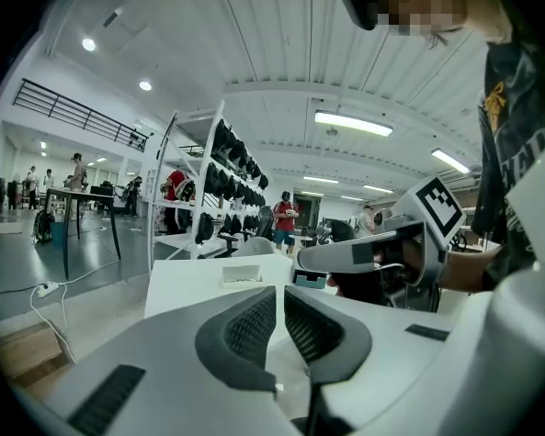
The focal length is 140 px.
Depth to the spot at [237, 121], please.
Answer:
about 264 centimeters
Give me the range from the camera to the spot at [265, 144].
Answer:
about 357 centimeters
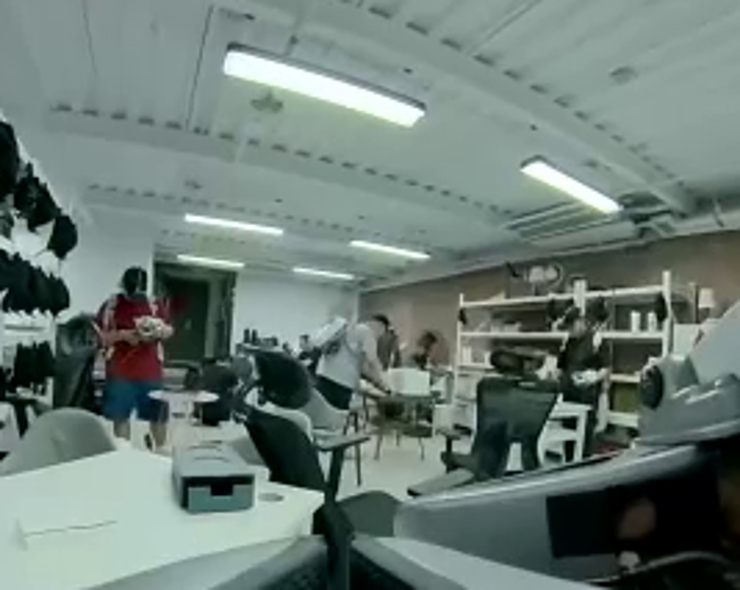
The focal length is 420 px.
Depth to the spot at [647, 6], please.
Answer:
about 180 centimeters
Give me the range from the camera to the spot at [577, 416].
Answer:
about 315 centimeters
